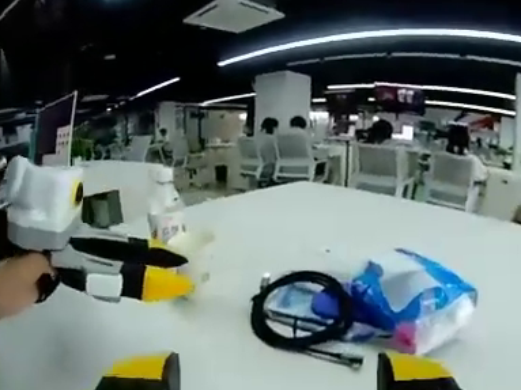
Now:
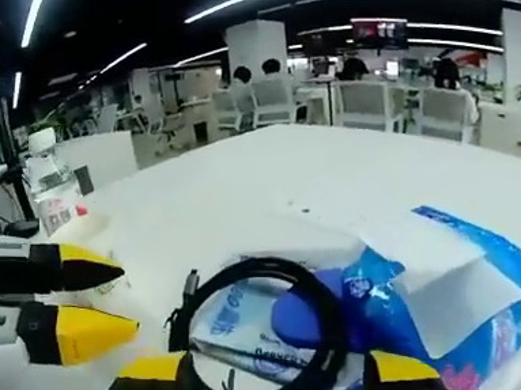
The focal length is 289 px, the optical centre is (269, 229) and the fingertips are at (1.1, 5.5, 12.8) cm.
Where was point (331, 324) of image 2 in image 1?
[345, 306]
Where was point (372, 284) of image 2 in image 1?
[368, 286]
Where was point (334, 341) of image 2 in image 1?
[346, 316]
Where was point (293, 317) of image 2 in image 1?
[324, 303]
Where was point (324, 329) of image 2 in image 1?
[341, 309]
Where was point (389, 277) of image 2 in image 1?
[376, 281]
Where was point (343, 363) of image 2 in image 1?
[351, 326]
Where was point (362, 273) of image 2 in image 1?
[363, 281]
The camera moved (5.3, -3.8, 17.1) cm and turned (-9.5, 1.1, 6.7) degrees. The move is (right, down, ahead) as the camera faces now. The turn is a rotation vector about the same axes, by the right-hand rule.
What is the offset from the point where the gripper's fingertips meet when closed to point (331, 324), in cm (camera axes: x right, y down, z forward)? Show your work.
Match in image 1: (345, 306)
Lens distortion: small
With the camera's turn undone = (345, 306) rotated by (9.5, -1.1, -6.7) degrees = (343, 248)
Disparity in y = 248 - 324 = -76 px
Pixels from centre = 248 - 229 = 19 px
Depth = (focal length * move down - pixels from centre * move ahead) / disparity = (289 * (-3.8) - 19 * 17.1) / (-76) = (-1098.2 - 324.9) / (-76) = -1423.1 / (-76) = 18.7 cm
Right of the camera ≈ 4.2 cm
Down from the camera ≈ 6.4 cm
Offset = (right, down, depth) - fingertips = (4.2, 6.4, 18.7) - (1.1, 5.5, 12.8) = (3.1, 0.9, 5.9) cm
Would closing now pinch that exact spot? no
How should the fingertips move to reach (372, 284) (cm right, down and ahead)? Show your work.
Match in image 1: (368, 286)
Lens distortion: small
With the camera's turn undone = (368, 286) rotated by (9.5, -1.1, -6.7) degrees = (363, 226)
Disparity in y = 226 - 284 = -58 px
Pixels from centre = 226 - 229 = -3 px
Depth = (focal length * move down - pixels from centre * move ahead) / disparity = (289 * (-3.8) - (-3) * 17.1) / (-58) = (-1098.2 - (-51.3)) / (-58) = -1046.9 / (-58) = 18.1 cm
Right of the camera ≈ 6.8 cm
Down from the camera ≈ 3.6 cm
Offset = (right, down, depth) - fingertips = (6.8, 3.6, 18.1) - (1.1, 5.5, 12.8) = (5.7, -1.9, 5.3) cm
Would closing now pinch that exact spot? no
